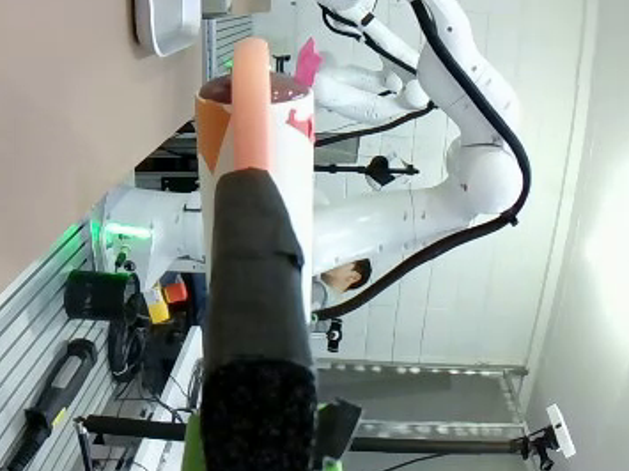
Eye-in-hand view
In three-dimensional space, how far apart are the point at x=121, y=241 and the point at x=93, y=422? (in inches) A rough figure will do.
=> 15 inches.
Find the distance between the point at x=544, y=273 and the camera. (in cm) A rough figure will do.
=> 439 centimetres.
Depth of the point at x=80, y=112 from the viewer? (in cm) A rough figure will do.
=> 61 centimetres.
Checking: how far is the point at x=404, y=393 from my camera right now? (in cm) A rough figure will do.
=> 452 centimetres.
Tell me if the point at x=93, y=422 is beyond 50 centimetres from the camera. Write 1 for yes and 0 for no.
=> 1
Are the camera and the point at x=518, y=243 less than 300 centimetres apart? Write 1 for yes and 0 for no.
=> 0
